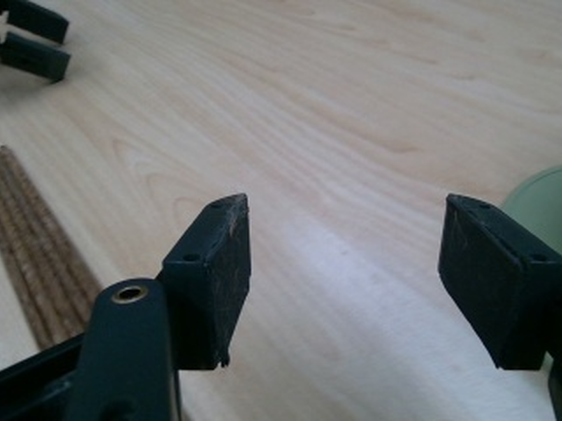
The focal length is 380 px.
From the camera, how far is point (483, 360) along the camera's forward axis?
5.95 inches

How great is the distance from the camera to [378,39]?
0.323 meters

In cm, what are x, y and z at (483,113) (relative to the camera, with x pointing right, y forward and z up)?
(14.0, 25.1, 6.7)

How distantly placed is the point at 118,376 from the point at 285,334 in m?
0.122

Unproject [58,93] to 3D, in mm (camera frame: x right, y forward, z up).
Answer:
(-169, 307, 90)

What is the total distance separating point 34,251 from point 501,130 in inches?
11.11

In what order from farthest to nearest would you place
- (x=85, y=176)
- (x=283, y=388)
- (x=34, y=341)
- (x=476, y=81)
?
(x=476, y=81), (x=85, y=176), (x=34, y=341), (x=283, y=388)

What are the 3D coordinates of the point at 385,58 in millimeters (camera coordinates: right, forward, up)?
(85, 302, 123)

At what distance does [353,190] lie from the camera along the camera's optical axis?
8.52 inches

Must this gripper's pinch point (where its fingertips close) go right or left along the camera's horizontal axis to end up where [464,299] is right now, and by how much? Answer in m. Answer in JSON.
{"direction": "right", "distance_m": 0.024}

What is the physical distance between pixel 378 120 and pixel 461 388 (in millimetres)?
172

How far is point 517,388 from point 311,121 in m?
0.190

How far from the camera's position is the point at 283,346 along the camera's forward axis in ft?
0.540

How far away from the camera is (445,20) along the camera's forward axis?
1.109 ft

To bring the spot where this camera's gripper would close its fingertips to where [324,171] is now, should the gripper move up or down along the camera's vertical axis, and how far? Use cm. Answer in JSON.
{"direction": "up", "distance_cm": 3.0}

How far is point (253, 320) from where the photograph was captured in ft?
0.570

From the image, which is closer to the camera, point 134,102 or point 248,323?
point 248,323

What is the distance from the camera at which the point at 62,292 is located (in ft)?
0.624

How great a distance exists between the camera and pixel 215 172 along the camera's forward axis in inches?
9.30

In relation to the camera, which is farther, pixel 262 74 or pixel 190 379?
pixel 262 74

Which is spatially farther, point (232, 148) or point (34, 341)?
point (232, 148)

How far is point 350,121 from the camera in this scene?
25.6 centimetres

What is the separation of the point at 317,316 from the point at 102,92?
0.245 metres

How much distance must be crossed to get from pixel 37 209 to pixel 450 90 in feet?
0.914

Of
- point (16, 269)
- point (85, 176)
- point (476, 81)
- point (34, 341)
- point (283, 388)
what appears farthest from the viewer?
point (476, 81)

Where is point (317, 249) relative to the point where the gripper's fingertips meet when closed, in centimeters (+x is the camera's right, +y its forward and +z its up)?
(0.0, 8.3, -1.4)

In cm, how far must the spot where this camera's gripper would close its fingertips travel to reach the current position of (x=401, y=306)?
7.9
